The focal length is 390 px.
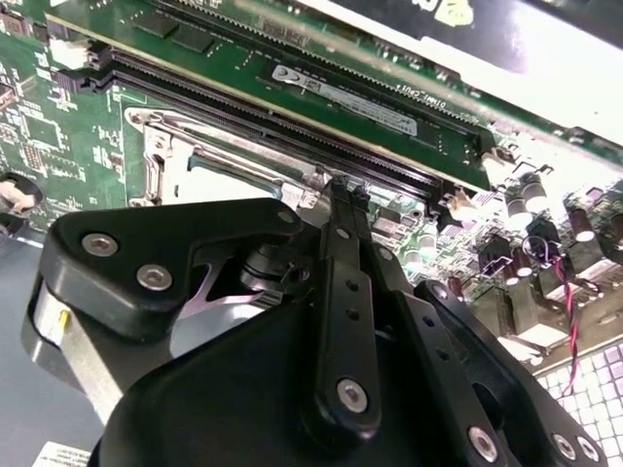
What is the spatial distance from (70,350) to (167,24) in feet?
0.308

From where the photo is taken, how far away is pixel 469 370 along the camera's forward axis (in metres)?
0.099

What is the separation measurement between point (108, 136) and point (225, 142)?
0.184ft

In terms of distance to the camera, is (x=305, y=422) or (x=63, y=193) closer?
(x=305, y=422)

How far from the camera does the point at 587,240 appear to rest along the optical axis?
0.158 metres

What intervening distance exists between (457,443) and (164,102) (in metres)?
0.143

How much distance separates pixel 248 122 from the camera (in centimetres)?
14.6

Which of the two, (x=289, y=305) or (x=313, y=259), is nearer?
(x=289, y=305)

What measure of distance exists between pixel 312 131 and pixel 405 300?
0.075 meters

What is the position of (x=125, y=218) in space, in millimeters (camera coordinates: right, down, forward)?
(-39, -3, 82)

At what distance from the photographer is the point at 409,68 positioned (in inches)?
2.23

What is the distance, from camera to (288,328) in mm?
80

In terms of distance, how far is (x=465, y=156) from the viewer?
123mm

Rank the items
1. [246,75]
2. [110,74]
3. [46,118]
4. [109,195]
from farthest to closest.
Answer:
[109,195]
[46,118]
[110,74]
[246,75]

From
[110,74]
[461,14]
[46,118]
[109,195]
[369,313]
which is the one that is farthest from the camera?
[109,195]

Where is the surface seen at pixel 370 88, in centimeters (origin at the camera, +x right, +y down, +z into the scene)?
(2.0, -4.8, 12.9)

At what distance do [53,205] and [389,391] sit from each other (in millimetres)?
219

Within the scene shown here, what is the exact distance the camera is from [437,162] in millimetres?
115

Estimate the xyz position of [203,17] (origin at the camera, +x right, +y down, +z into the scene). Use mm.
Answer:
(-34, -68, 121)

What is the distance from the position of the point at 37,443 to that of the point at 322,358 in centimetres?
19.0

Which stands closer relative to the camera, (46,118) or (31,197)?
(46,118)

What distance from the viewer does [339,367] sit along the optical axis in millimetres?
66

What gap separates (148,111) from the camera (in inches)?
6.10
